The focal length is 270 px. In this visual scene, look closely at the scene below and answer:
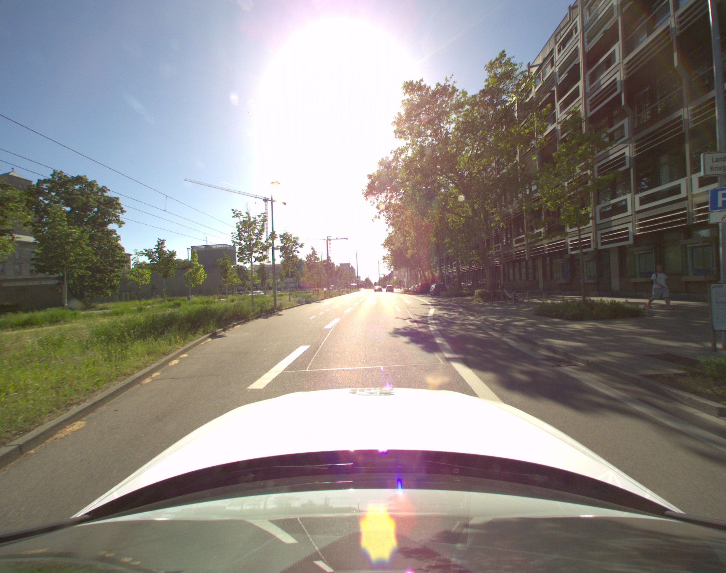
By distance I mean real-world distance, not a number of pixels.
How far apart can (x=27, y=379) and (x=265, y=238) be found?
39.1 ft

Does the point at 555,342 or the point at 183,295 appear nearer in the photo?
the point at 555,342

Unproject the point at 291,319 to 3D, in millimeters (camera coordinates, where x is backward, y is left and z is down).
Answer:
(-13076, 3665, 1625)

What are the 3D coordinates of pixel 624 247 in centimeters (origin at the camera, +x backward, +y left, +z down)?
(-1624, -1535, -219)

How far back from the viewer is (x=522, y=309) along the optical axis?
13.7m

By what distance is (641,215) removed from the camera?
544 inches

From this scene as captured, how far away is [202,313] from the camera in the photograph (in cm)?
992

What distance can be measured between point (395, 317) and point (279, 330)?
522cm

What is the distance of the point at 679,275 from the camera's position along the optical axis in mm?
13193

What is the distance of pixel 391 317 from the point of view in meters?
12.9

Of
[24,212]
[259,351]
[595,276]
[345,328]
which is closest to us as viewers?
[259,351]

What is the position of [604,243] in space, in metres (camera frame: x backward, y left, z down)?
(-17.56, -15.29, -2.63)

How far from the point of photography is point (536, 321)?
31.6 feet

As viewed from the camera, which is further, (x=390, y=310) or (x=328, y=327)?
(x=390, y=310)

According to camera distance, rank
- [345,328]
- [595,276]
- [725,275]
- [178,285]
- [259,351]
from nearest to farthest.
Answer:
[259,351]
[345,328]
[725,275]
[595,276]
[178,285]

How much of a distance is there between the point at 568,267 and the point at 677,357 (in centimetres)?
1913

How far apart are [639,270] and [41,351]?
24.4m

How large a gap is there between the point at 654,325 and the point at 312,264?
28.4m

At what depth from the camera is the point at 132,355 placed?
5256 mm

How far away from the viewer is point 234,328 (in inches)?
408

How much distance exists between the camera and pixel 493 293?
20961 mm

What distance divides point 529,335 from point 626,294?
13837mm

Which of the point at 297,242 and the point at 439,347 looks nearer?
the point at 439,347
